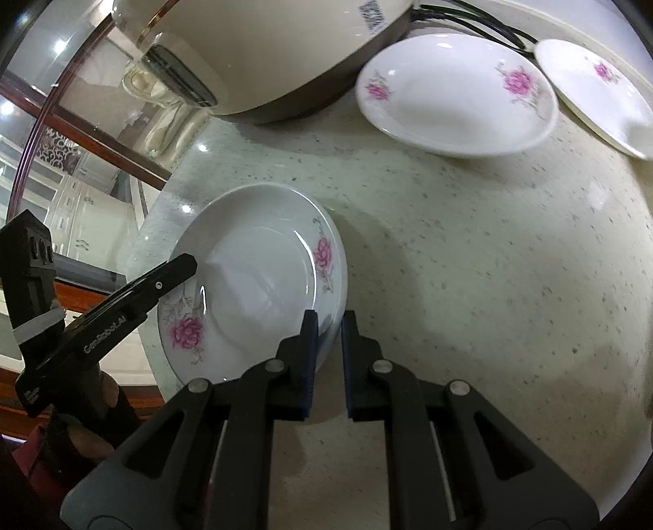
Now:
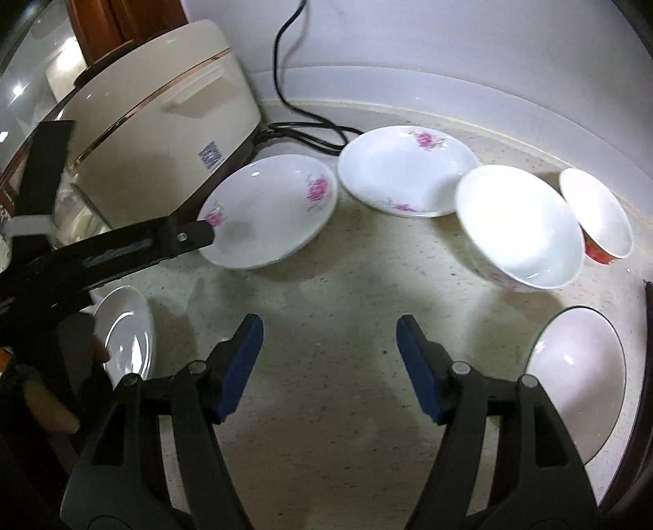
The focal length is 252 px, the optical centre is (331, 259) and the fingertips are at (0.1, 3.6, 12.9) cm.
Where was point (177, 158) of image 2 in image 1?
[334, 4]
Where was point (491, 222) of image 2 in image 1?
out of view
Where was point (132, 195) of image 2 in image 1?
[263, 49]
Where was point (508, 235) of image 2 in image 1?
out of view
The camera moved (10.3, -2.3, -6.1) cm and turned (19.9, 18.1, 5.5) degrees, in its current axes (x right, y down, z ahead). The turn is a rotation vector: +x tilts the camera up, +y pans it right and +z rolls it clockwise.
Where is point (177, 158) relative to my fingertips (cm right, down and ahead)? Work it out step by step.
Match in image 1: (334, 4)
Lens distortion: too large to triangulate
Depth by eye ≈ 20.7 cm
Right of the camera ≈ -15.7 cm
Down from the camera ≈ -10.3 cm
From the fingertips = (right, down, depth) - fingertips = (-15.7, -10.3, 20.7) - (0.1, 3.6, 12.9) = (-15.8, -13.9, 7.8) cm
If I closed now, would that point be between the fingertips? no
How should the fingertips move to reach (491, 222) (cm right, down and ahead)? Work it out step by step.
Match in image 1: out of view, so can't triangulate
Depth by eye ≈ 19.6 cm
Right of the camera ≈ 14.7 cm
Down from the camera ≈ -3.4 cm
From the fingertips = (right, down, depth) - fingertips = (14.7, -3.4, 19.6) - (0.1, 3.6, 12.9) = (14.6, -7.0, 6.7) cm
If I closed now, would that point be between the fingertips? no
